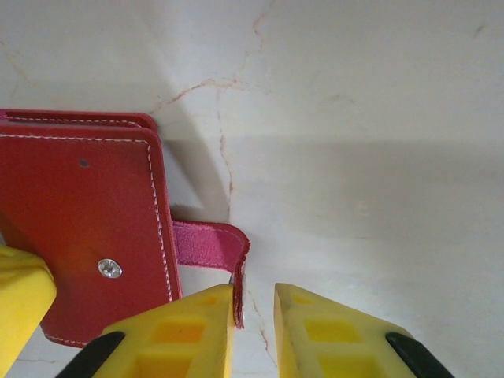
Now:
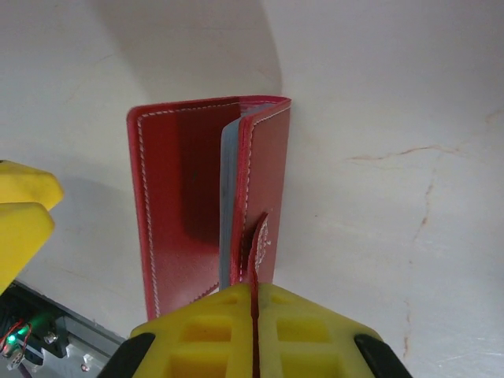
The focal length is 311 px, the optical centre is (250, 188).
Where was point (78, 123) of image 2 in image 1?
out of view
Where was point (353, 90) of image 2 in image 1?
[85, 19]
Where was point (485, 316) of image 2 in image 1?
[330, 284]
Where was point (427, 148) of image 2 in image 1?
[200, 86]
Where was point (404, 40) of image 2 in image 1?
out of view
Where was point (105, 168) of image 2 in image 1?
out of view
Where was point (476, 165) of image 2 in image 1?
[263, 98]
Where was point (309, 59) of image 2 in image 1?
out of view
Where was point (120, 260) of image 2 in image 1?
out of view
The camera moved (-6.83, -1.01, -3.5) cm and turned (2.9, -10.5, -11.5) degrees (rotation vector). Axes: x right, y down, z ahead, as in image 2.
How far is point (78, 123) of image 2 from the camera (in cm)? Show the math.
Same point in image 1: out of view, so can't triangulate
Depth by eye ≈ 22.3 cm
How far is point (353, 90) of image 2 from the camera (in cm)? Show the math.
Same point in image 1: (85, 19)
Lens distortion: small
With the camera's turn undone = (85, 19) rotated by (-2.9, 10.5, 11.5) degrees = (186, 28)
Parallax in x = 186 − 353 = -167 px
Pixels from centre = 186 − 250 = -64 px
Depth = (focal length × move right − pixels from centre × move ahead) ÷ parallax = (311 × (-6.83) − (-64) × (-3.5)) ÷ (-167) = (-2124.13 − 224) ÷ (-167) = -2348.13 ÷ (-167) = 14.1 cm
